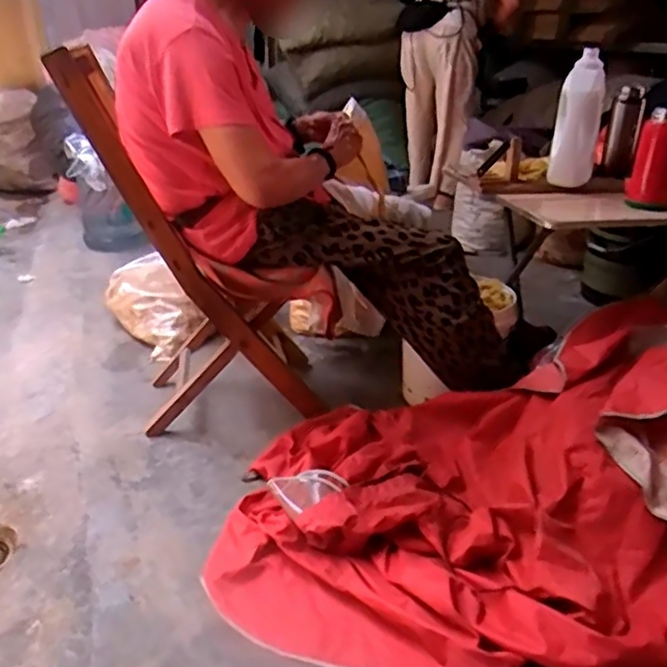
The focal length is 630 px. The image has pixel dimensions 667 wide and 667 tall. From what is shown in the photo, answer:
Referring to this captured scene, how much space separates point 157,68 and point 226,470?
2.370 feet

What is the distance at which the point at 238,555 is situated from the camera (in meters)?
1.027

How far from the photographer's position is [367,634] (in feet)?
2.972

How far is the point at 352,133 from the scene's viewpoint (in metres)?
1.152

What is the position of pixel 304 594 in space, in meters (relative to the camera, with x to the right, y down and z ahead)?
(-0.044, 0.396, 0.961)

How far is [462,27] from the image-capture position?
2.347 meters

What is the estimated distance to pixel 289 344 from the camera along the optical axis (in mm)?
1534

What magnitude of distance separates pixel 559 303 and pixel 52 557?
1485mm

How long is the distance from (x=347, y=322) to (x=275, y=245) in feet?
1.197

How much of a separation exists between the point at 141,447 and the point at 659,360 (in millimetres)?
978

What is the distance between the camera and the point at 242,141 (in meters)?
1.051

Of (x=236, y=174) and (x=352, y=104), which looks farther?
(x=352, y=104)

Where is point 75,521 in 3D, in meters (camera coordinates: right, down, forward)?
(-0.451, 0.329, 1.109)

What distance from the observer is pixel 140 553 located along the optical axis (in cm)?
101.2

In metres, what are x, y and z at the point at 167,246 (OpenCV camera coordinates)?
(-0.312, -0.163, 1.191)

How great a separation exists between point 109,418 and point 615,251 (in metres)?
1.392

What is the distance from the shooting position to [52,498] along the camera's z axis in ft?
3.840

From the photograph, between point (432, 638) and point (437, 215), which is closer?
point (432, 638)

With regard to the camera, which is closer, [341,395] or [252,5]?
[252,5]

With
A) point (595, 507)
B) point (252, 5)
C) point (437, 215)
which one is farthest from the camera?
point (437, 215)

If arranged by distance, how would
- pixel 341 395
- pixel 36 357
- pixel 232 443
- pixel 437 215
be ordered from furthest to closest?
pixel 437 215
pixel 36 357
pixel 341 395
pixel 232 443

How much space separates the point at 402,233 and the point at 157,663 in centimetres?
77.2

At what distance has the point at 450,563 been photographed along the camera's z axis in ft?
3.251
